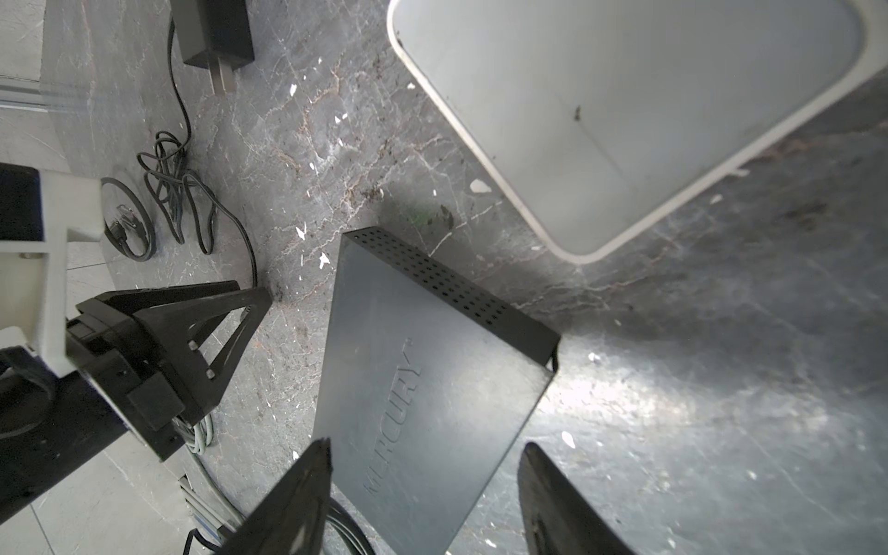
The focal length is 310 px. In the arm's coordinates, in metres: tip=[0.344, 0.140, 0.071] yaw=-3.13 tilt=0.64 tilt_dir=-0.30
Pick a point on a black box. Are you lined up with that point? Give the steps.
Black box: at (436, 376)
Spot straight below the gripper: (473, 393)
Offset right in the image ≈ -0.018 m
Offset up in the image ≈ 0.001 m
Image right, in the arm's axes = (cos(yaw), sin(yaw)) = (cos(-3.13), sin(-3.13)) = (-1.000, -0.012)
Image up, in the arm's axes = (-sin(yaw), cos(yaw)) = (0.012, -1.000)
Move = offset right * image right + offset up * image up = -0.018 * (-1.000, -0.012) + 0.001 * (0.012, -1.000) = (0.018, -0.001) m
Target = tip + move = (0.344, 0.140) + (0.018, -0.001) = (0.362, 0.139) m
Distance to move = sqrt(0.018^2 + (-0.001)^2) = 0.018 m
Lined up (within 0.02 m)? 0.018 < 0.02, so yes
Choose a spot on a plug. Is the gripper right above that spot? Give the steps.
Plug: at (214, 35)
Spot straight below the gripper: (473, 393)
Offset right in the image ≈ -0.159 m
Offset up in the image ≈ 0.146 m
Image right, in the arm's axes = (cos(yaw), sin(yaw)) = (cos(-3.13), sin(-3.13)) = (-1.000, -0.012)
Image up, in the arm's axes = (-sin(yaw), cos(yaw)) = (0.012, -1.000)
Move = offset right * image right + offset up * image up = -0.159 * (-1.000, -0.012) + 0.146 * (0.012, -1.000) = (0.161, -0.144) m
Target = tip + move = (0.344, 0.140) + (0.161, -0.144) = (0.505, -0.004) m
Distance to move = sqrt(0.161^2 + (-0.144)^2) = 0.216 m
Lined up (within 0.02 m)? 0.216 >= 0.02, so no
